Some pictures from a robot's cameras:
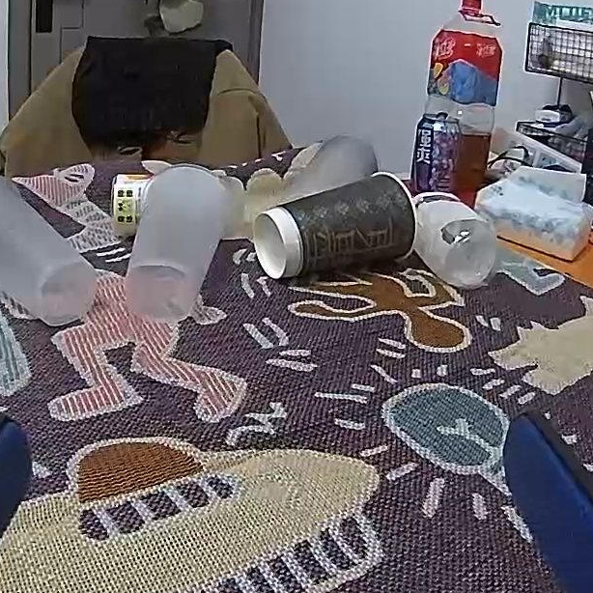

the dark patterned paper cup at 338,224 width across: 7.6 centimeters.
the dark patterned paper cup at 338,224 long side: 15.2 centimeters.
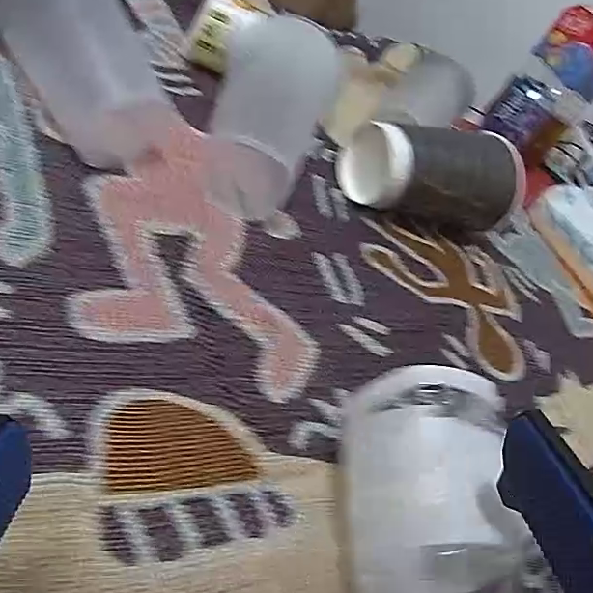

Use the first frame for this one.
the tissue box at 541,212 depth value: 66.2 centimeters.
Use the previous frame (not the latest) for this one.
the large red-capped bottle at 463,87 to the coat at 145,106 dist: 64.7 centimeters.
